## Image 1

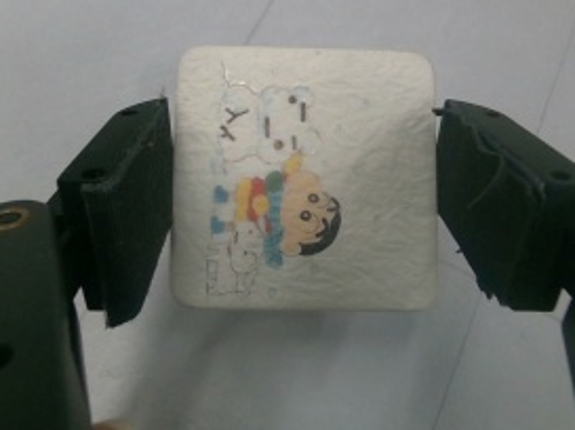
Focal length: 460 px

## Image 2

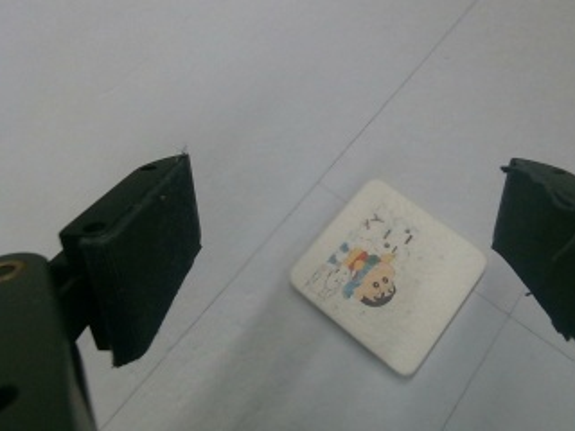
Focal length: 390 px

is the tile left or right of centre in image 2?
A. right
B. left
A.
